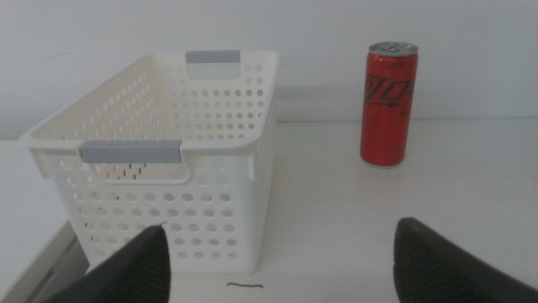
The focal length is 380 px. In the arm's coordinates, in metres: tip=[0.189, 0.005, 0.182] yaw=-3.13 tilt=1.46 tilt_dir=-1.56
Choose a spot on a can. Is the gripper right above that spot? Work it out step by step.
Can: at (387, 106)
Where the gripper would land: below the image
Offset right in the image ~ 0.131 m
Offset up in the image ~ 0.319 m
Image right, in the arm's axes = (cos(yaw), sin(yaw)) = (cos(-3.13), sin(-3.13)) = (-1.000, -0.012)
Image up, in the arm's axes = (-sin(yaw), cos(yaw)) = (0.012, -1.000)
Move = offset right * image right + offset up * image up = 0.131 * (-1.000, -0.012) + 0.319 * (0.012, -1.000) = (-0.127, -0.321) m
Target = tip + move = (0.189, 0.005) + (-0.127, -0.321) = (0.062, -0.316) m
Distance to move = sqrt((-0.127)**2 + (-0.321)**2) = 0.345 m
Lined up (within 0.02 m)? 0.345 >= 0.02, so no
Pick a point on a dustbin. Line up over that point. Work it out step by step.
Dustbin: at (168, 160)
Where the gripper would land: below the image
Offset right in the image ~ -0.073 m
Offset up in the image ~ 0.135 m
Image right, in the arm's axes = (cos(yaw), sin(yaw)) = (cos(-3.13), sin(-3.13)) = (-1.000, -0.012)
Image up, in the arm's axes = (-sin(yaw), cos(yaw)) = (0.012, -1.000)
Move = offset right * image right + offset up * image up = -0.073 * (-1.000, -0.012) + 0.135 * (0.012, -1.000) = (0.075, -0.134) m
Target = tip + move = (0.189, 0.005) + (0.075, -0.134) = (0.264, -0.129) m
Distance to move = sqrt(0.075**2 + (-0.134)**2) = 0.154 m
Lined up already (within 0.02 m)? 0.154 >= 0.02, so no
